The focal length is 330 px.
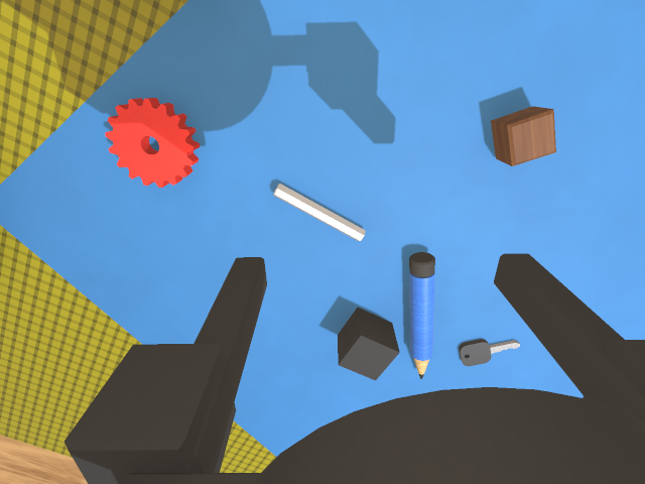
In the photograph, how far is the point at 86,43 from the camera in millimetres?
178

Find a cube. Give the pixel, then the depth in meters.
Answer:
[367, 344], 0.224 meters

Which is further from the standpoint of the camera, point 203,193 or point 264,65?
point 203,193

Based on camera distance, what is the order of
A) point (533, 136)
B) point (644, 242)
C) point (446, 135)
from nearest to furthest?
point (533, 136) → point (446, 135) → point (644, 242)

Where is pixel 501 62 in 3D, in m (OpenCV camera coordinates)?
(0.094, -0.095, 0.177)

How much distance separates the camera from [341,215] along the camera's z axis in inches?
8.52

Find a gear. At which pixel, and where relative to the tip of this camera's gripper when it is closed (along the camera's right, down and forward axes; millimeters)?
(139, 147), offset (-127, -64, 59)

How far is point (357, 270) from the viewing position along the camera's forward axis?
0.234m

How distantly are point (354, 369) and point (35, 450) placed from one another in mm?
496

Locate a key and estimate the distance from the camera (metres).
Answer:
(482, 351), 0.259 metres

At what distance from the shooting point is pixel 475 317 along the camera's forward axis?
0.250 meters

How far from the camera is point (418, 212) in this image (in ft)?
0.704

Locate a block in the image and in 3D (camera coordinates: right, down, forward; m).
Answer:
[524, 135], at (0.103, -0.054, 0.171)

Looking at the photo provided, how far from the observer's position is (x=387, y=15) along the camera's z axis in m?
0.169

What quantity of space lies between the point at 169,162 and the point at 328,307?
0.143 meters

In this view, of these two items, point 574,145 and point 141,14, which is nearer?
point 141,14

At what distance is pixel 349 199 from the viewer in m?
0.212

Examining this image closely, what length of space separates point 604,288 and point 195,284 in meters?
0.292

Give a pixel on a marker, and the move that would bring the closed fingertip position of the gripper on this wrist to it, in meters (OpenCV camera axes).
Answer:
[421,309], offset (0.045, 0.035, 0.097)

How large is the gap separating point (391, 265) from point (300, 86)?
0.419 feet

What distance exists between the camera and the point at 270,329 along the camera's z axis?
0.850 ft

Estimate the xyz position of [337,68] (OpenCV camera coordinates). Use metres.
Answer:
(0.008, -0.093, 0.180)
